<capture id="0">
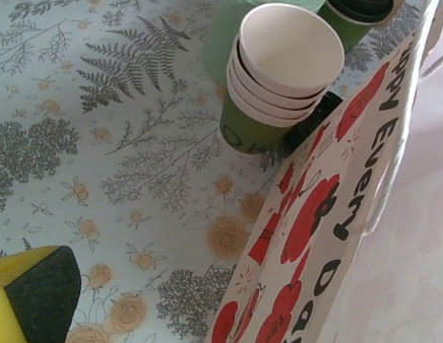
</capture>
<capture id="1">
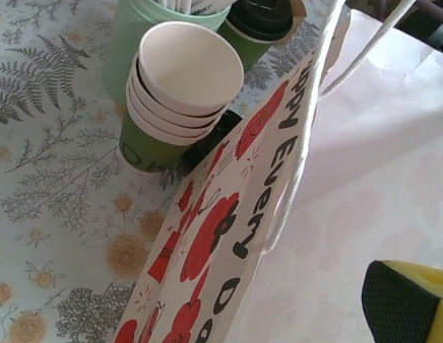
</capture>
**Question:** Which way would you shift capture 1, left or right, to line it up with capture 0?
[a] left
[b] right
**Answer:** b

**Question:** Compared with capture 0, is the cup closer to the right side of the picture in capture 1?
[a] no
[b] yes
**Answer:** a

